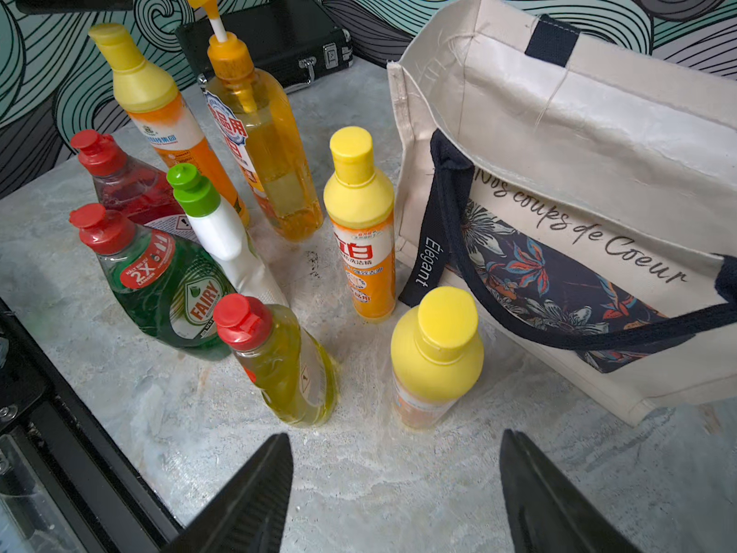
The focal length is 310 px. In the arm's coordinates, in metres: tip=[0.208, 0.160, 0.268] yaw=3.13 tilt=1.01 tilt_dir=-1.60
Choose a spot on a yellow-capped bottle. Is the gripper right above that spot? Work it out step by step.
Yellow-capped bottle: pixel (435, 340)
Where the gripper would land: (387, 468)
Error right in the image ≈ 0.020 m
Error up in the image ≈ 0.041 m
Image right, in the arm's axes = (cos(yaw), sin(yaw)) = (cos(3.13), sin(3.13)) = (-1.000, 0.012)
Image up, in the arm's axes = (-sin(yaw), cos(yaw)) = (-0.012, -1.000)
Move = error right × image right + error up × image up = 0.020 × (-1.000, 0.012) + 0.041 × (-0.012, -1.000) = (-0.020, -0.041) m
Goal = tip + move = (0.208, 0.160) + (-0.020, -0.041) = (0.188, 0.119) m
Distance to move = √((-0.020)² + (-0.041)²) = 0.046 m
Lined up (within 0.02 m)? 0.046 ≥ 0.02, so no
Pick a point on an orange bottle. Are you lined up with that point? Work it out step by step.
Orange bottle: pixel (144, 87)
Where the gripper would land: (387, 468)
Error right in the image ≈ -0.231 m
Error up in the image ≈ 0.281 m
Image right, in the arm's axes = (cos(yaw), sin(yaw)) = (cos(3.13), sin(3.13)) = (-1.000, 0.012)
Image up, in the arm's axes = (-sin(yaw), cos(yaw)) = (-0.012, -1.000)
Move = error right × image right + error up × image up = -0.231 × (-1.000, 0.012) + 0.281 × (-0.012, -1.000) = (0.228, -0.284) m
Goal = tip + move = (0.208, 0.160) + (0.228, -0.284) = (0.436, -0.124) m
Distance to move = √(0.228² + (-0.284)²) = 0.364 m
Lined up (within 0.02 m)? 0.364 ≥ 0.02, so no
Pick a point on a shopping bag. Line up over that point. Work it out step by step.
Shopping bag: pixel (611, 185)
Where the gripper would land: (387, 468)
Error right in the image ≈ 0.218 m
Error up in the image ≈ 0.226 m
Image right, in the arm's axes = (cos(yaw), sin(yaw)) = (cos(3.13), sin(3.13)) = (-1.000, 0.012)
Image up, in the arm's axes = (-sin(yaw), cos(yaw)) = (-0.012, -1.000)
Move = error right × image right + error up × image up = 0.218 × (-1.000, 0.012) + 0.226 × (-0.012, -1.000) = (-0.221, -0.223) m
Goal = tip + move = (0.208, 0.160) + (-0.221, -0.223) = (-0.013, -0.063) m
Distance to move = √((-0.221)² + (-0.223)²) = 0.314 m
Already lined up (within 0.02 m)? 0.314 ≥ 0.02, so no
